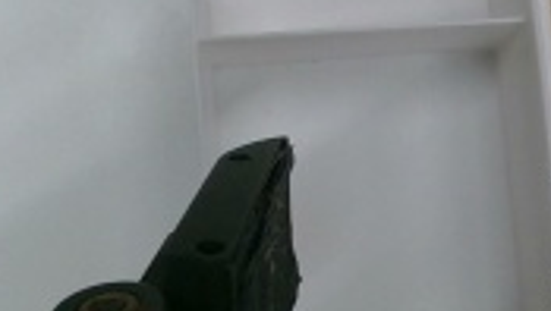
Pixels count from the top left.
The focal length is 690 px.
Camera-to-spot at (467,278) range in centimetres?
The camera's distance to the spot at (467,278) comes out to 17.0 cm.

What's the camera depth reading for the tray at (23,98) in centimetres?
The distance between the lens and the tray at (23,98) is 17.9 cm.

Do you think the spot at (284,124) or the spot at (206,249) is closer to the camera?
Of the spot at (206,249) and the spot at (284,124), the one nearer the lens is the spot at (206,249).

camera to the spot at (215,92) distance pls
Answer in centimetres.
Measured from the camera, the spot at (215,92) is 17.6 cm away.

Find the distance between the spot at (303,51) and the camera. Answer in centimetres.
In camera coordinates, the spot at (303,51) has a depth of 16.8 cm.

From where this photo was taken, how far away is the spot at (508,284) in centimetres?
The camera depth at the spot at (508,284) is 16.9 cm.

